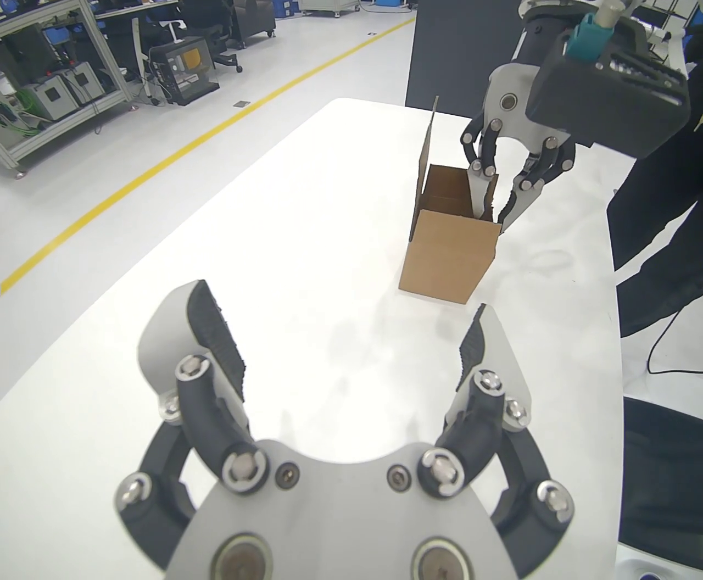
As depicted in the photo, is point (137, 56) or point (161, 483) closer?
point (161, 483)

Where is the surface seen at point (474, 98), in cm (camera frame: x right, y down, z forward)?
(50.6, -74.7, 96.5)

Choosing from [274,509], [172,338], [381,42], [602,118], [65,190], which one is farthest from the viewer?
[381,42]

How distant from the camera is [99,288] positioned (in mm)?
1148

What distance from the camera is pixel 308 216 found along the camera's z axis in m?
0.41

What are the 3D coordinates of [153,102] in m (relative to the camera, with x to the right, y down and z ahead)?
(-1.744, -1.748, 2.264)

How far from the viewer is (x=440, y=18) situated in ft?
2.70

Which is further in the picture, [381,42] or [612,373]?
[381,42]

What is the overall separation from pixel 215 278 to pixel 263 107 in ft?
7.93

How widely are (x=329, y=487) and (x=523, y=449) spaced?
0.06 metres

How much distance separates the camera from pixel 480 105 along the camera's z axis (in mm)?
973

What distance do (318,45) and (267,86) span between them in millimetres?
1518

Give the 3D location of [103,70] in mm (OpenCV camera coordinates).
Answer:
(-2052, -1905, 1995)

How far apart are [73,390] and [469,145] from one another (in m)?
0.47

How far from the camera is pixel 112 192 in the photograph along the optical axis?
153.7cm

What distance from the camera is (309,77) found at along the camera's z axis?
2529 millimetres

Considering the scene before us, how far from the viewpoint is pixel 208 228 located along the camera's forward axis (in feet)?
1.30

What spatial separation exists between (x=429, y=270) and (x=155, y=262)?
365 millimetres

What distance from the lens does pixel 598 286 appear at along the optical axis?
0.31 m

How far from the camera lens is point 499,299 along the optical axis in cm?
30.7

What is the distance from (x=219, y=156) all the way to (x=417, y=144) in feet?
5.52

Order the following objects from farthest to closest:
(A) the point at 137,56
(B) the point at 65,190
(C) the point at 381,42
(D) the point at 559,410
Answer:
1. (C) the point at 381,42
2. (A) the point at 137,56
3. (B) the point at 65,190
4. (D) the point at 559,410

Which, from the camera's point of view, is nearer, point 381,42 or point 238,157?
point 238,157
